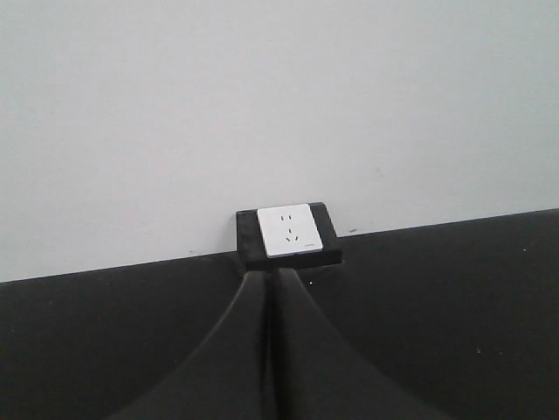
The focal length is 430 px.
Is the spot at (239, 137) at less than 30cm from the camera? Return JSON.
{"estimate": false}
Is the spot at (222, 171) at less than 90cm from the camera? Return JSON.
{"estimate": true}
Is the spot at (487, 200) at less than 50cm from the camera? Return JSON.
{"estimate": false}
Is the spot at (90, 272) at less than 40cm from the camera? Return JSON.
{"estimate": false}
Is the spot at (341, 368) at less than 5cm from the camera? Return JSON.
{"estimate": false}
Is the spot at (368, 152) at less than 30cm from the camera? Return JSON.
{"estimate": false}
Taking 93cm as the threshold, is the spot at (359, 270) beyond it from the camera? Return JSON.
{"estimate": false}
If I drew a straight line from the spot at (368, 152) to the spot at (341, 368), how long would it be, in centimeters? Return JSON.
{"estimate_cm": 65.4}
